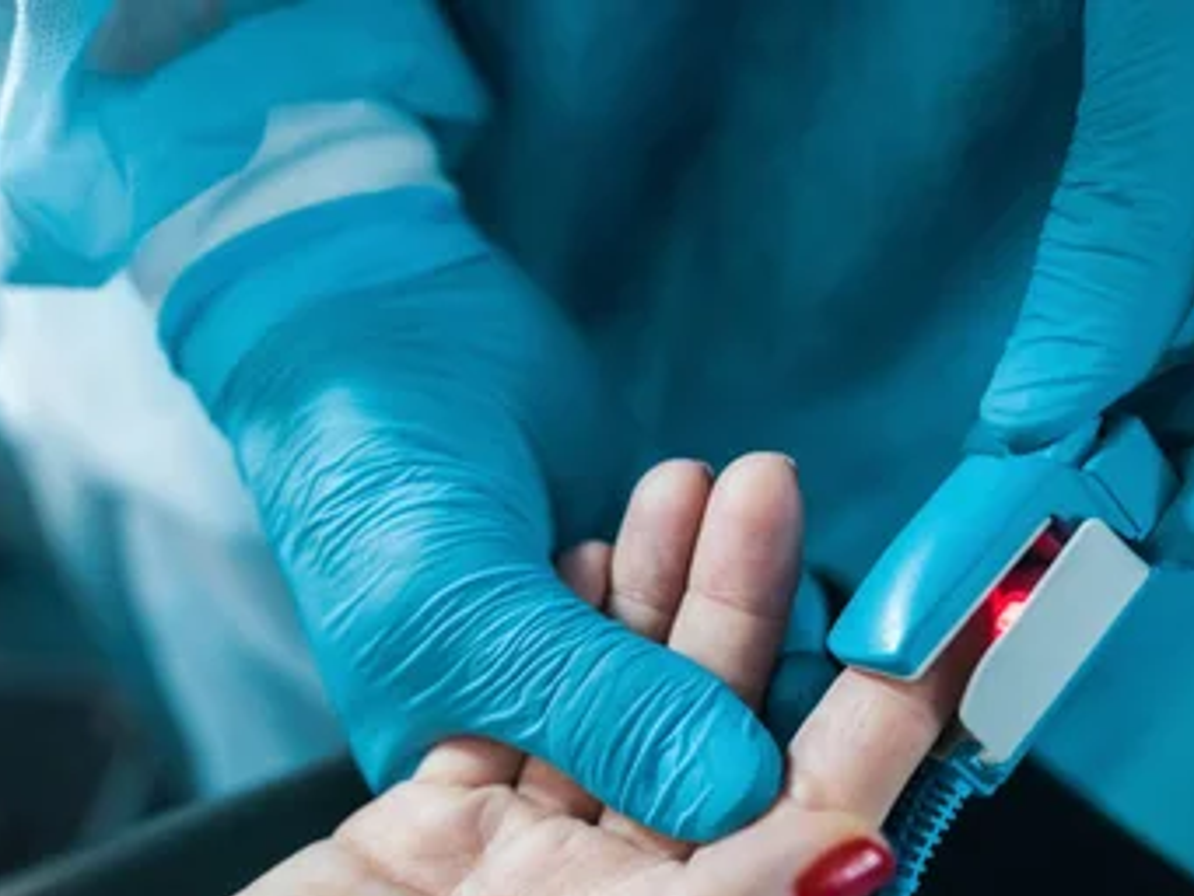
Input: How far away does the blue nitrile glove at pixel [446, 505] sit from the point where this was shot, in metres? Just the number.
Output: 0.350
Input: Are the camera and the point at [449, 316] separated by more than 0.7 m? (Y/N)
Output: N
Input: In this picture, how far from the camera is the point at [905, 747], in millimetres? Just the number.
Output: 310
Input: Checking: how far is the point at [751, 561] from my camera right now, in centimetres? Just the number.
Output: 34.0
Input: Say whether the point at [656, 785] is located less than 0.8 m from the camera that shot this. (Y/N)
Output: Y
